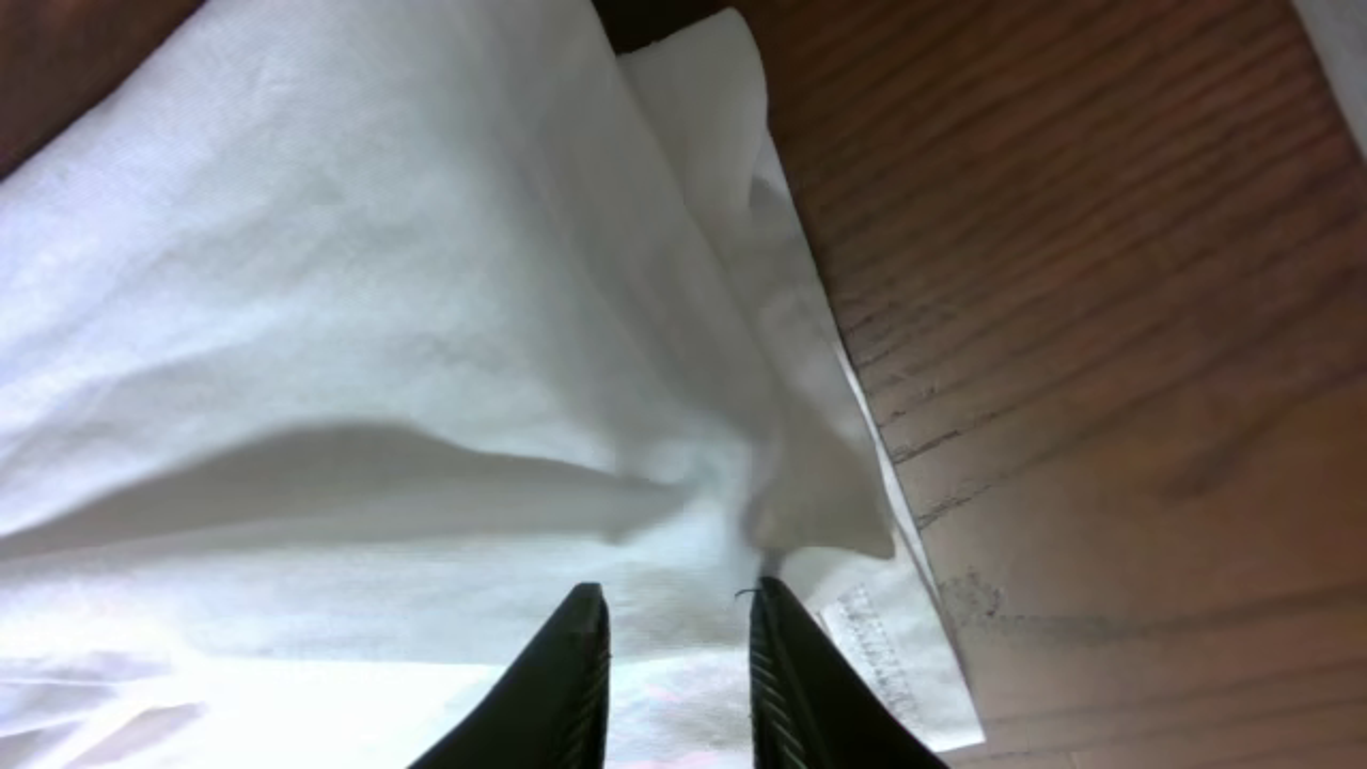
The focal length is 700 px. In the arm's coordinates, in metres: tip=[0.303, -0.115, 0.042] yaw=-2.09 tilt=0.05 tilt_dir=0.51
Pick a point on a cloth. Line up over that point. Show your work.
Cloth: at (321, 321)
Where the gripper would land: (687, 455)
Gap right in the image ≈ -0.073 m
Gap up in the image ≈ 0.026 m
Image right, in the arm's axes = (cos(yaw), sin(yaw)) = (cos(-2.09), sin(-2.09)) = (-0.496, -0.868)
Image up, in the arm's axes = (-sin(yaw), cos(yaw)) = (0.868, -0.496)
Move = gap right × image right + gap up × image up = -0.073 × (-0.496, -0.868) + 0.026 × (0.868, -0.496) = (0.059, 0.050) m
Target = tip + move = (0.303, -0.115) + (0.059, 0.050) = (0.362, -0.065) m
Distance to move = √(0.059² + 0.050²) = 0.077 m
Already lined up (within 0.02 m)? 0.077 ≥ 0.02, so no
